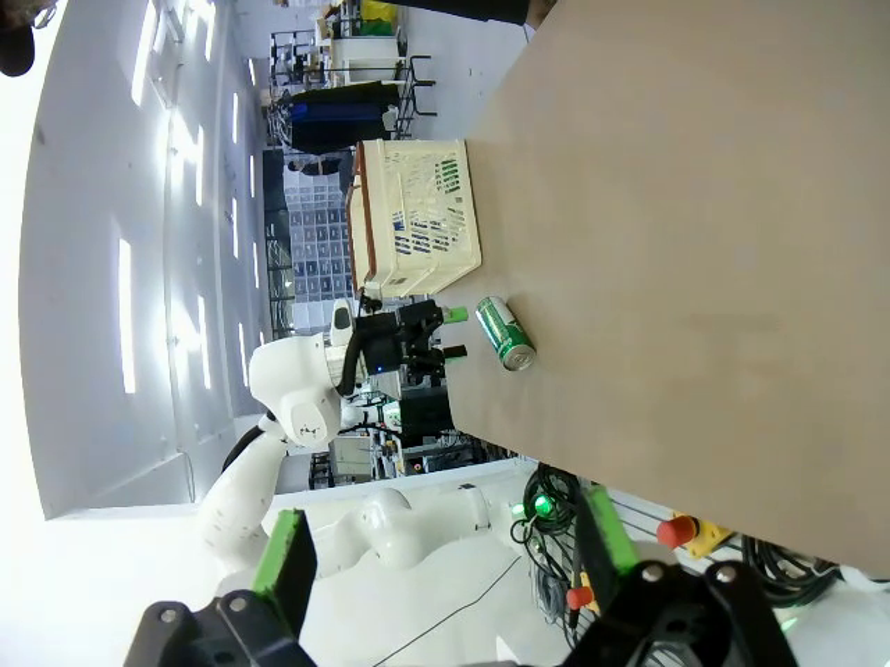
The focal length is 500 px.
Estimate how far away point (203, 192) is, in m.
4.595
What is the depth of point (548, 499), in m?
0.968
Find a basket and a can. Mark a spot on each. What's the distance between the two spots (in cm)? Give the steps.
Basket: at (409, 202), depth ~ 88.0 cm
Can: at (505, 332), depth ~ 73.8 cm
Offset in the image plane ~ 28.3 cm
Depth offset = 88.0 - 73.8 = 14.2 cm
Distance = sqrt(offset in the image plane**2 + depth offset**2) = sqrt(28.3**2 + 14.2**2) = 31.7 cm
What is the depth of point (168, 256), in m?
3.655
